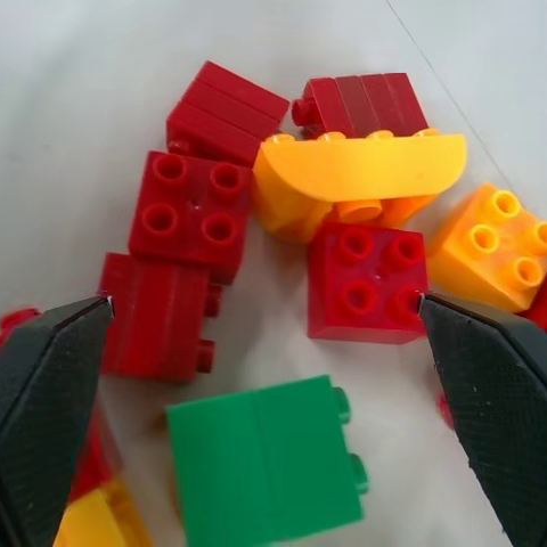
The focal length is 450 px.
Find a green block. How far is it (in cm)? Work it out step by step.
Position in the image: (267, 470)
Endpoints: (178, 483), (346, 450)
Apparent size = sqrt((346 - 178)^2 + (483 - 450)^2) = 171 px
True size ≈ 3.8 cm
Depth = focal length * true size / apparent size = 450 * 3.8 / 171 = 10.0 cm
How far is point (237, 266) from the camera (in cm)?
12.4
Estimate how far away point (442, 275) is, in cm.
14.5
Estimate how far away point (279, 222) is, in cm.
14.0
